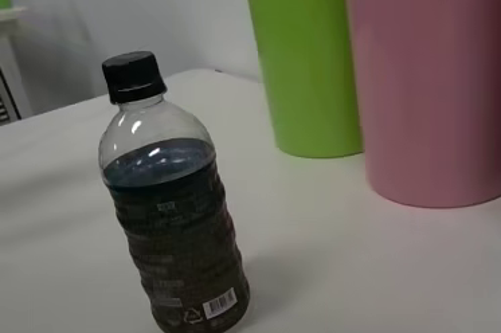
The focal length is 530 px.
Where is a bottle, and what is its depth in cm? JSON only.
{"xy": [161, 175], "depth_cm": 29.5}
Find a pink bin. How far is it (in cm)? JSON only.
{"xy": [435, 31], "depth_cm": 39.0}
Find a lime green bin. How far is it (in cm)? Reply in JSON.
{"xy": [296, 2], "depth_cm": 51.0}
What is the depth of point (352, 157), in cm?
59.2
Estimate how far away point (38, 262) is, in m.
0.475
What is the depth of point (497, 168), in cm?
45.6
